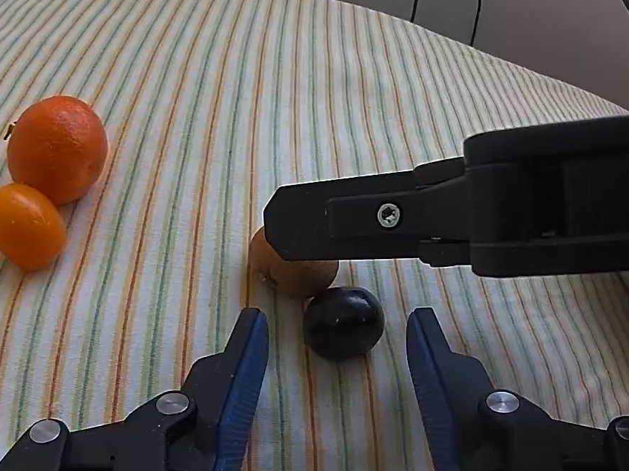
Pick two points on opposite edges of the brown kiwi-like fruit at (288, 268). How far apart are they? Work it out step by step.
Real span ≈ 2.7 cm
Opposite edges: (249, 249), (328, 287)
Span in pixels = √((328 − 249)² + (287 − 249)²) = 88 px
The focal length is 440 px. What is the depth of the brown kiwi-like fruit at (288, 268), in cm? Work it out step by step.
Depth = focal length × real span / span in pixels = 440 × 2.7 / 88 = 13.5 cm
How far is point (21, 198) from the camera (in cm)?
10.1
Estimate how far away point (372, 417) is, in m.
0.118
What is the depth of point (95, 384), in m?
0.098
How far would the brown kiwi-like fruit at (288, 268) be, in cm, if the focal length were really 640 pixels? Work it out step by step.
Depth = focal length × real span / span in pixels = 640 × 2.7 / 88 = 19.6 cm
